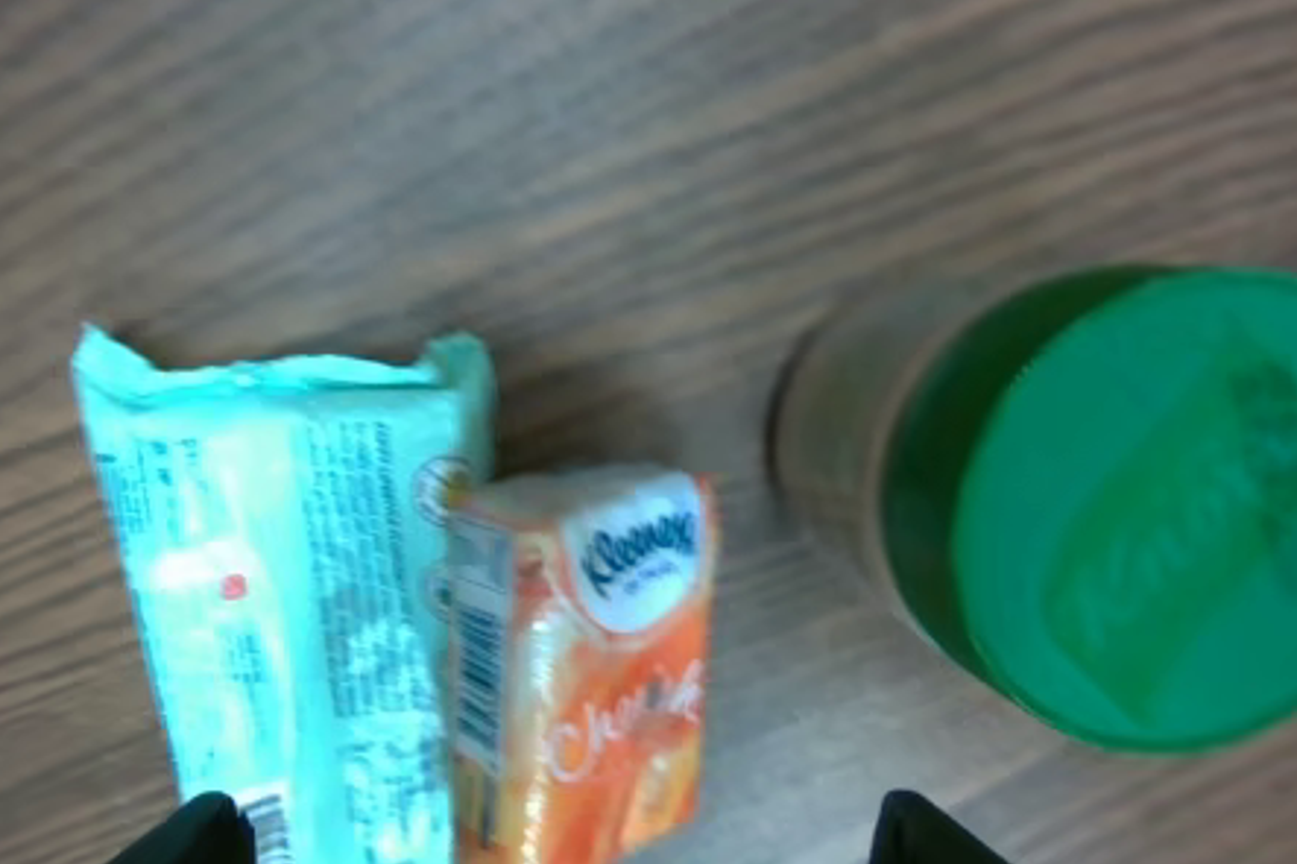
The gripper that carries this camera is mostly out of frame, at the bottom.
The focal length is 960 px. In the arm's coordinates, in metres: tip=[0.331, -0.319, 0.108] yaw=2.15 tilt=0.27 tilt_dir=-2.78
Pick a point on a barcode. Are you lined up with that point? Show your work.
Barcode: pixel (478, 625)
Spot straight below the gripper: (517, 639)
Gap right in the image ≈ -0.006 m
Gap up in the image ≈ -0.001 m
Image right, in the arm's axes = (cos(yaw), sin(yaw)) = (cos(2.15), sin(2.15)) = (-0.547, 0.837)
Image up, in the arm's axes = (-sin(yaw), cos(yaw)) = (-0.837, -0.547)
Move = gap right · image right + gap up · image up = -0.006 · (-0.547, 0.837) + (-0.001) · (-0.837, -0.547) = (0.004, -0.004) m
Goal = tip + move = (0.331, -0.319) + (0.004, -0.004) = (0.335, -0.323) m
Length of the move = √(0.004² + (-0.004)²) = 0.006 m
Lined up (within 0.02 m)? 0.006 < 0.02, so yes
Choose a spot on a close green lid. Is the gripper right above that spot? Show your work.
Close green lid: pixel (1195, 496)
Spot straight below the gripper: (517, 639)
Gap right in the image ≈ 0.088 m
Gap up in the image ≈ 0.030 m
Image right, in the arm's axes = (cos(yaw), sin(yaw)) = (cos(2.15), sin(2.15)) = (-0.547, 0.837)
Image up, in the arm's axes = (-sin(yaw), cos(yaw)) = (-0.837, -0.547)
Move = gap right · image right + gap up · image up = 0.088 · (-0.547, 0.837) + 0.030 · (-0.837, -0.547) = (-0.073, 0.057) m
Goal = tip + move = (0.331, -0.319) + (-0.073, 0.057) = (0.258, -0.262) m
Length of the move = √((-0.073)² + 0.057²) = 0.093 m
Lined up (within 0.02 m)? 0.093 ≥ 0.02, so no
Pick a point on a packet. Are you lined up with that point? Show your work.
Packet: pixel (285, 467)
Spot straight below the gripper: (517, 639)
Gap right in the image ≈ -0.042 m
Gap up in the image ≈ 0.025 m
Image right, in the arm's axes = (cos(yaw), sin(yaw)) = (cos(2.15), sin(2.15)) = (-0.547, 0.837)
Image up, in the arm's axes = (-sin(yaw), cos(yaw)) = (-0.837, -0.547)
Move = gap right · image right + gap up · image up = -0.042 · (-0.547, 0.837) + 0.025 · (-0.837, -0.547) = (0.002, -0.049) m
Goal = tip + move = (0.331, -0.319) + (0.002, -0.049) = (0.333, -0.368) m
Length of the move = √(0.002² + (-0.049)²) = 0.049 m
Lined up (within 0.02 m)? 0.049 ≥ 0.02, so no
